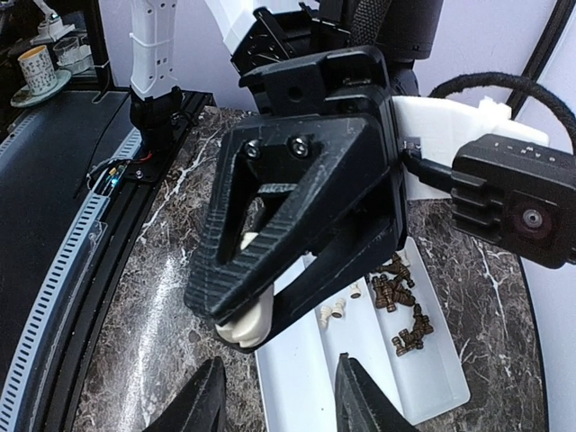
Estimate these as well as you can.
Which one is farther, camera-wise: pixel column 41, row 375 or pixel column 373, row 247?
pixel column 41, row 375
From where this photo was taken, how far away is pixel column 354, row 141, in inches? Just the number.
3.6
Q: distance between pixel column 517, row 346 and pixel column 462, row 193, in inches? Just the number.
19.7
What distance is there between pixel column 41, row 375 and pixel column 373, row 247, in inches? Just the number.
17.3
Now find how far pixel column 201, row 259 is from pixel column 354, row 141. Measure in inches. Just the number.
2.4
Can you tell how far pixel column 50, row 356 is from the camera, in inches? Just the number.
12.0
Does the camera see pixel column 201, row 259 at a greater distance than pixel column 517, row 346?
no
